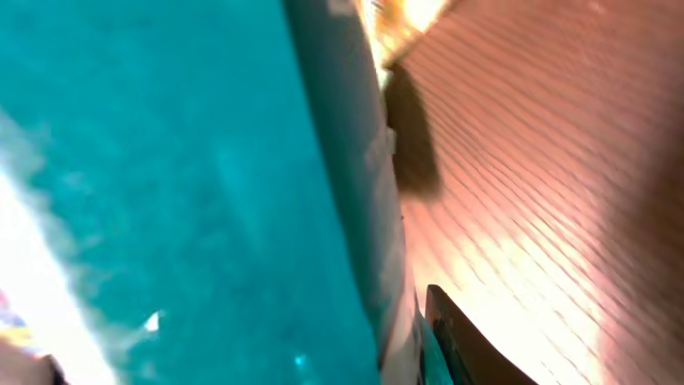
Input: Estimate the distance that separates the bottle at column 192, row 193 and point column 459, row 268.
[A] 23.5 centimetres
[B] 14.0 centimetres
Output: [B]
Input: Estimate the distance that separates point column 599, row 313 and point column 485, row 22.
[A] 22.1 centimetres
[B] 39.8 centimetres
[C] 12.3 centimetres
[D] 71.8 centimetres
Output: [C]
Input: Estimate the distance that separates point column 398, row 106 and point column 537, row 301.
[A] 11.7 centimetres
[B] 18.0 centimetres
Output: [A]
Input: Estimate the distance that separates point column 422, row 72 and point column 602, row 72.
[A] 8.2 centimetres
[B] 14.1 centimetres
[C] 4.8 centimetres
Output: [A]
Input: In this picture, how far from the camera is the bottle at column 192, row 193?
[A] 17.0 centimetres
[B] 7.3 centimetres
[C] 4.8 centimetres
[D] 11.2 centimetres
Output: [C]
